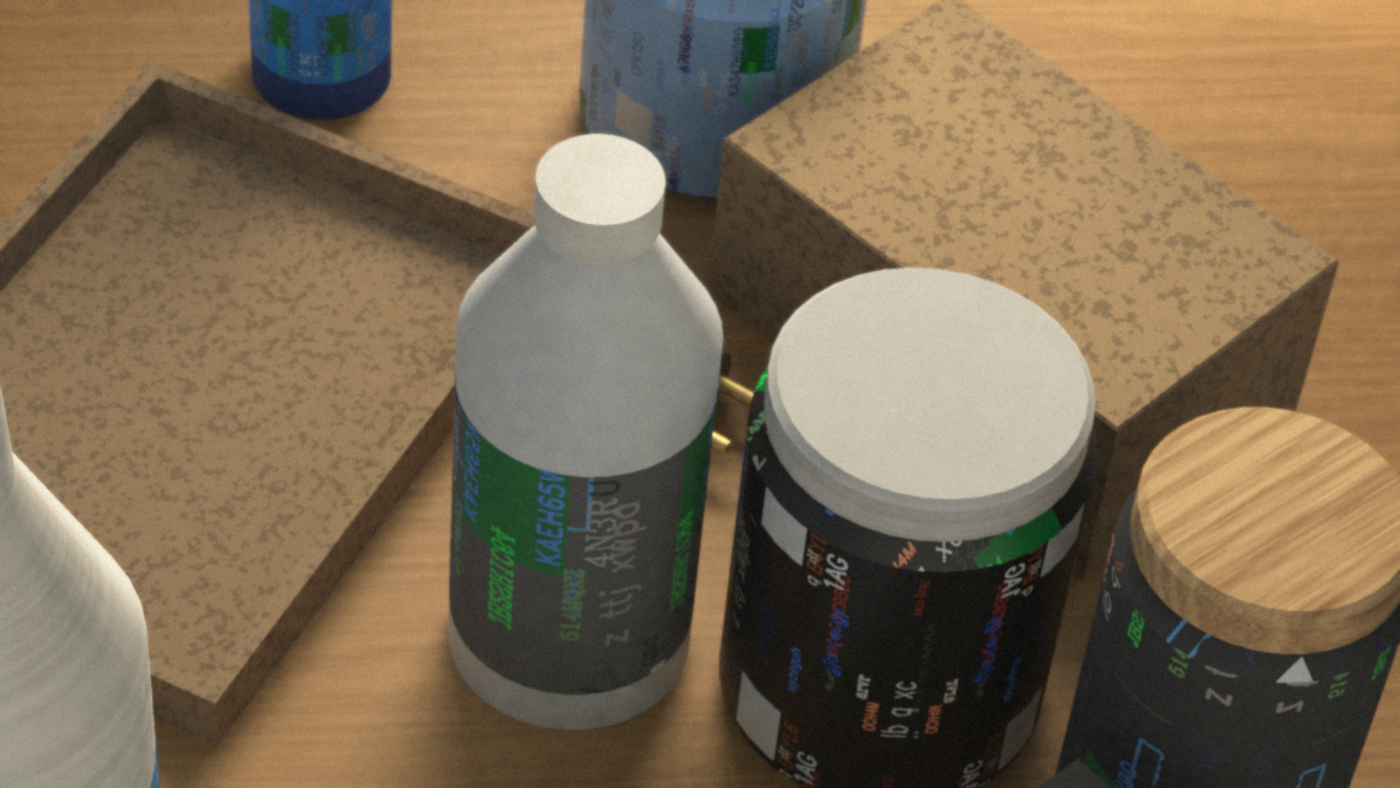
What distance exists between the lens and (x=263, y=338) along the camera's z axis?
3.294 feet

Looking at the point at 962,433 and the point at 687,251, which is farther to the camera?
the point at 687,251

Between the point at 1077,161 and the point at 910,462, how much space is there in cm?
18.6

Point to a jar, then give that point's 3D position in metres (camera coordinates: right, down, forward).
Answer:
[1243,610], at (0.122, 0.049, 0.795)

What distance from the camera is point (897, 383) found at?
84.8cm

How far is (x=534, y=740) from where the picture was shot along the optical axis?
3.017 feet

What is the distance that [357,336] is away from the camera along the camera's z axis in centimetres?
100.7

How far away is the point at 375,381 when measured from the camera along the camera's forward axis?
996 millimetres

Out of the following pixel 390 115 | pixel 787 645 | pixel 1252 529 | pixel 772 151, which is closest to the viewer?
pixel 1252 529

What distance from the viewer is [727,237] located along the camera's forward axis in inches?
39.75

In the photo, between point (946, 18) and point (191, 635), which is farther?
point (946, 18)

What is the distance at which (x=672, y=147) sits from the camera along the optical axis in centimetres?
103.9

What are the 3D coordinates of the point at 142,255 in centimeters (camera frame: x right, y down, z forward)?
(-16.1, -4.0, 102.2)

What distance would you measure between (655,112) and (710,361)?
0.20m

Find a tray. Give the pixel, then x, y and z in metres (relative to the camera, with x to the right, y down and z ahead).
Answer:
(233,362), at (-0.131, -0.009, 0.997)

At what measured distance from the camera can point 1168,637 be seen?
2.662 ft

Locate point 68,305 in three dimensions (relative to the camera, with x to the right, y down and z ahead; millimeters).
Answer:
(-179, -25, 1007)

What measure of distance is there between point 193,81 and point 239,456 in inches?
5.37

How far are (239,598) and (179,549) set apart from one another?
24 millimetres
